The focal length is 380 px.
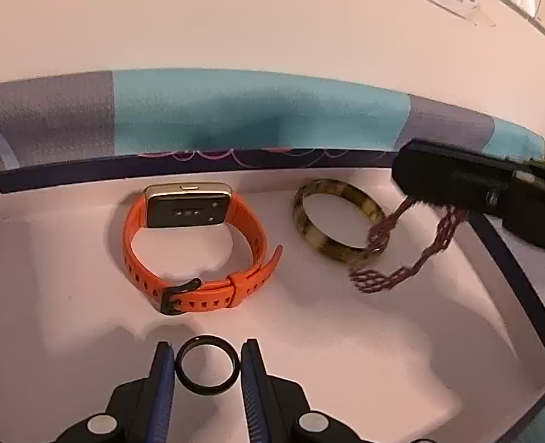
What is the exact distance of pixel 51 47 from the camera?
18.4 cm

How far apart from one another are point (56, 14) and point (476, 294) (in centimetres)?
31.7

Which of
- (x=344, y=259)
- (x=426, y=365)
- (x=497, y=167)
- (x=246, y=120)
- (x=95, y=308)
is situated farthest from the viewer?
(x=246, y=120)

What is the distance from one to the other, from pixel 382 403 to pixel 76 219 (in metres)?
0.173

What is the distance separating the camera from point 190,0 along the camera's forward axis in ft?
0.672

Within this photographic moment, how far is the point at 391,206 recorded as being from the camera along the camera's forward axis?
25.5cm

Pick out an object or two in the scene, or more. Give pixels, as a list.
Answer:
- black ring [208,366]

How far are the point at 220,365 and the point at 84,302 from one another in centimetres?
6.4

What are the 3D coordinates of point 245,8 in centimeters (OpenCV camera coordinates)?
(-1.2, -14.3, 22.3)

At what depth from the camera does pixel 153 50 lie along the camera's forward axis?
8.57 inches

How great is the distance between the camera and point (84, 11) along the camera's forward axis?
0.179 m

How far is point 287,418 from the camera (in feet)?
0.269

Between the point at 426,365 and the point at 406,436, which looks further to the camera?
the point at 426,365

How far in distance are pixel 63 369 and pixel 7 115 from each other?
0.519 ft

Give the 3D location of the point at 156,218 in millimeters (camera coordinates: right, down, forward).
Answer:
(-56, -2, 176)

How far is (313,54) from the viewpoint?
26.9 cm

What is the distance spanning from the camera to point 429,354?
17.8 cm

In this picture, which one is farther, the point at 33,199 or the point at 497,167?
the point at 33,199
